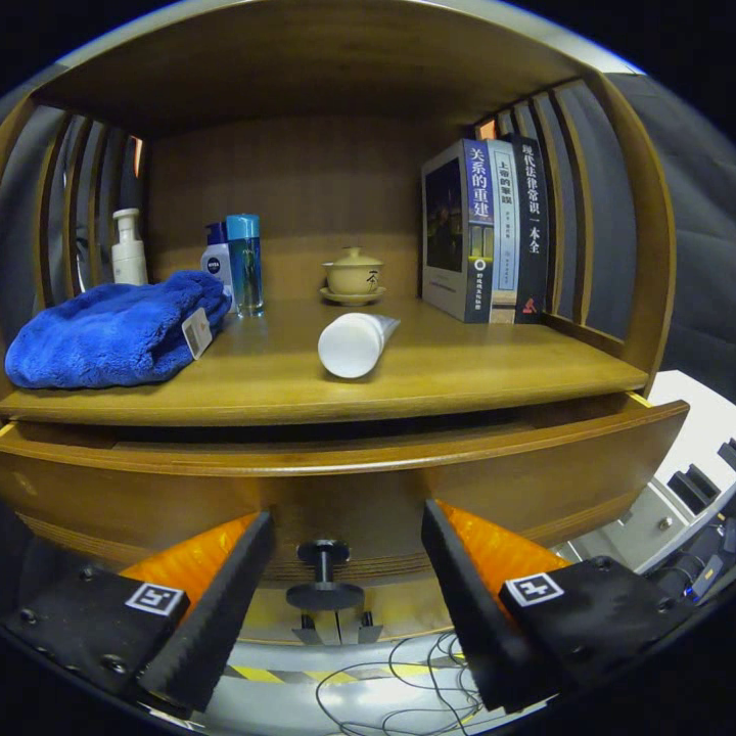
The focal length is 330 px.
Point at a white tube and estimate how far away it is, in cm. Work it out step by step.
Location: (354, 338)
Opposite edges: (329, 325), (379, 355)
Size in pixels = √((379 − 329)² + (355 − 325)²) = 58 px
Actual size ≈ 3.6 cm
Depth = focal length × actual size ÷ size in pixels = 330 × 3.6 ÷ 58 = 20.5 cm
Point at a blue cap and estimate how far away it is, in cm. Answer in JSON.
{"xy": [239, 223], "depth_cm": 34.7}
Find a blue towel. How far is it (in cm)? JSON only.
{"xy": [103, 340], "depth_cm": 17.6}
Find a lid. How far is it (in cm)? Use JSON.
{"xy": [354, 259], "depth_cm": 40.9}
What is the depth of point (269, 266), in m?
0.481
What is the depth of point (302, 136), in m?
0.382
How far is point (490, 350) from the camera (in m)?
0.254
